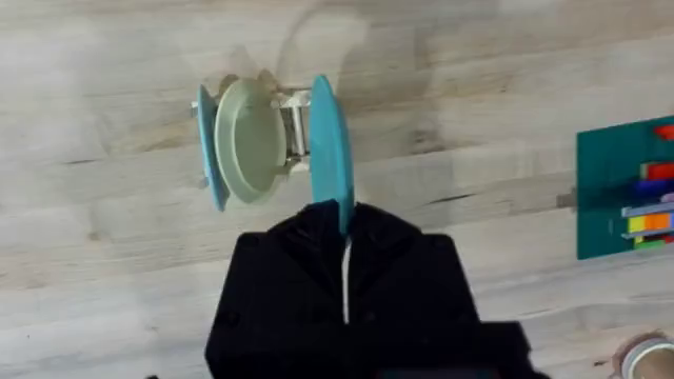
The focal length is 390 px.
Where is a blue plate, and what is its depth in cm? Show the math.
Location: (204, 100)
Endpoints: (202, 86), (220, 210)
Apparent size = sqrt((220 - 202)^2 + (210 - 86)^2) = 125 px
Actual size: about 10.6 cm
Depth = focal length * actual size / apparent size = 390 * 10.6 / 125 = 33.1 cm
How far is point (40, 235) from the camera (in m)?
0.42
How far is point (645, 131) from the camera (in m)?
0.44
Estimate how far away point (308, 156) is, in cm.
40.7
